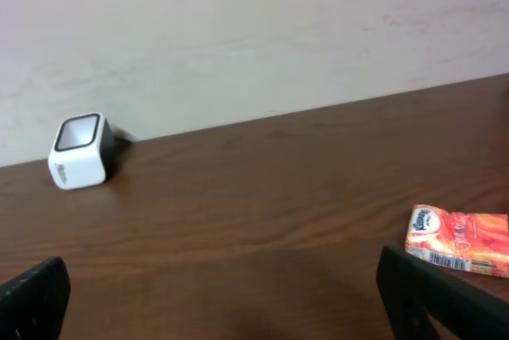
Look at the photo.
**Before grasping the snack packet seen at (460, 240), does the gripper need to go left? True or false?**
False

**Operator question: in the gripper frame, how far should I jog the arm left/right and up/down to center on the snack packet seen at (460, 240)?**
0.203 m right and 0.090 m down.

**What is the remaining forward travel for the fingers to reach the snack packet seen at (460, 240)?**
Approximately 0.136 m.

